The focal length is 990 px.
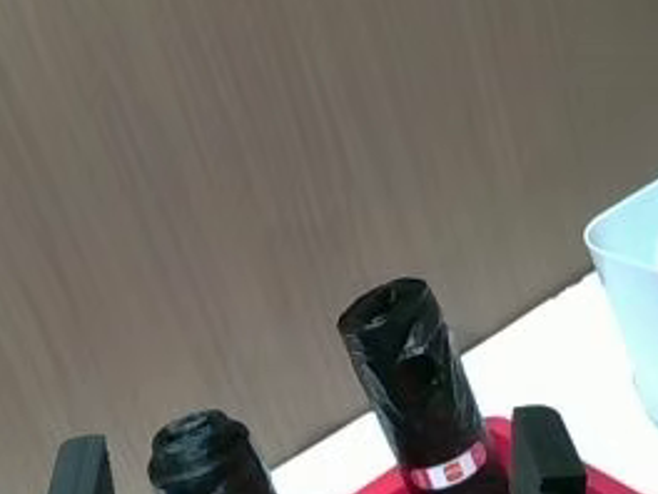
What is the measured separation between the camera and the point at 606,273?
20.33 inches

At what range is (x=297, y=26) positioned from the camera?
22.53 inches

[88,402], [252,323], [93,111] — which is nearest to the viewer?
[93,111]

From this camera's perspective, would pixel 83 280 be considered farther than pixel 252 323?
No

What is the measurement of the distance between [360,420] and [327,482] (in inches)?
2.24

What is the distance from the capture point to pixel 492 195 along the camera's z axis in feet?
2.201

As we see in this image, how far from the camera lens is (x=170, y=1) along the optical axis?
53.1 centimetres

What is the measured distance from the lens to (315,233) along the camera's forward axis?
611 mm

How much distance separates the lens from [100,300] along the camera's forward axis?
55.2cm

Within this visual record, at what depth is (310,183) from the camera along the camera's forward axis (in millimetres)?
601

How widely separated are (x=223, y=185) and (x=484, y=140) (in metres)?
0.188

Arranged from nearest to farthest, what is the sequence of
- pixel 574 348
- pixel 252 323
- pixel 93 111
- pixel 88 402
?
pixel 93 111
pixel 88 402
pixel 252 323
pixel 574 348

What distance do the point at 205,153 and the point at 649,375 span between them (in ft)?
0.885

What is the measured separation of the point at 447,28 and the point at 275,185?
15.2cm

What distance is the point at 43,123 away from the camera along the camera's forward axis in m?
0.513

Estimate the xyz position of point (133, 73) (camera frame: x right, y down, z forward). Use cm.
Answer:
(-10.8, -9.5, 53.1)

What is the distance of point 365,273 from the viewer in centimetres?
63.6

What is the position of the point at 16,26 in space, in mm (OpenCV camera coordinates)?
(-163, -114, 494)

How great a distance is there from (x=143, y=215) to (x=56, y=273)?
0.057 m

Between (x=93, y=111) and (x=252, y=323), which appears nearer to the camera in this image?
(x=93, y=111)

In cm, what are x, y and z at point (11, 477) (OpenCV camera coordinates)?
(-17.7, 12.7, 55.1)

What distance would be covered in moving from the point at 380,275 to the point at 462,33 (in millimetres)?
164

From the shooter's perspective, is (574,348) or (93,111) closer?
(93,111)
